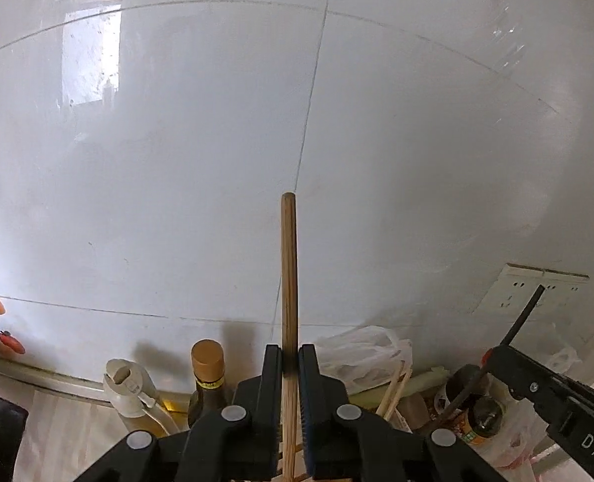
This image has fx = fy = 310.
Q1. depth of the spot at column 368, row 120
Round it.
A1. Seen from the camera, the spot at column 368, row 120 lies at a depth of 21 cm.

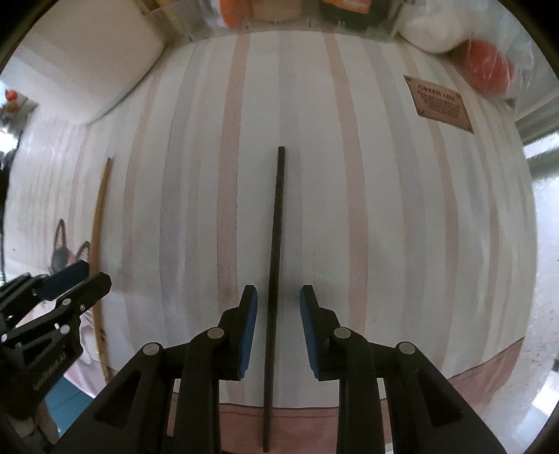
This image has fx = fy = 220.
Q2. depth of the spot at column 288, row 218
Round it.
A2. Seen from the camera, the spot at column 288, row 218 lies at a depth of 13 cm.

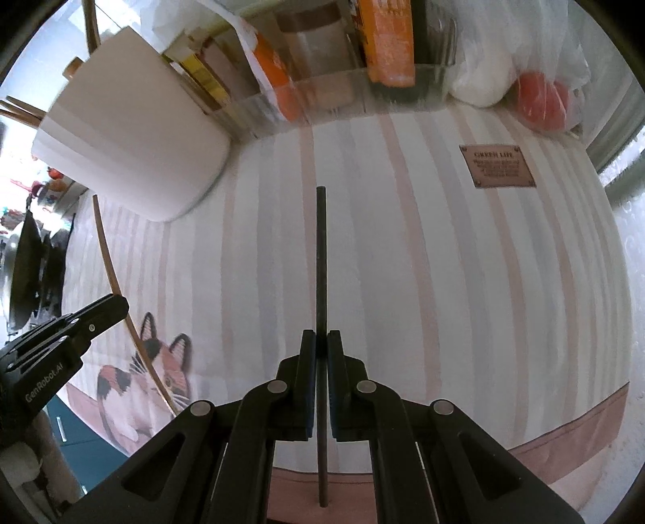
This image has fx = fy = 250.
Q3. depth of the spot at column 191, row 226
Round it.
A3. Seen from the camera, the spot at column 191, row 226 lies at a depth of 25 cm.

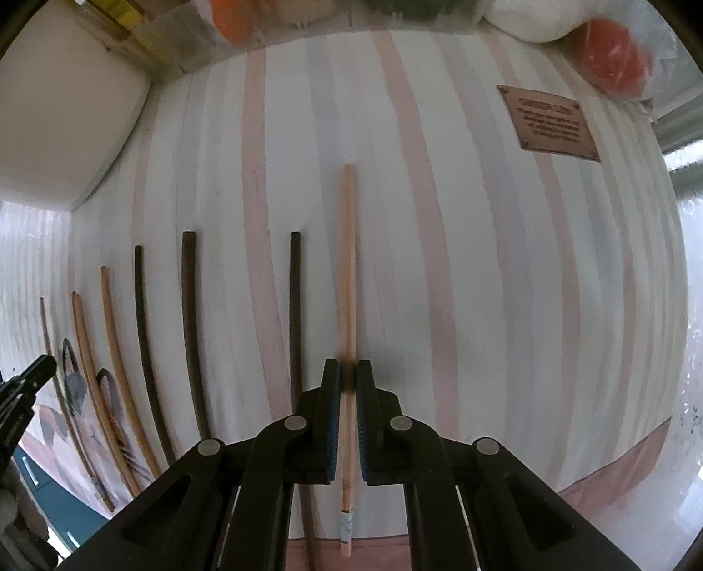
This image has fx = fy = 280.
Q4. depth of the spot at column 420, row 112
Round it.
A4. Seen from the camera, the spot at column 420, row 112 lies at a depth of 12 cm.

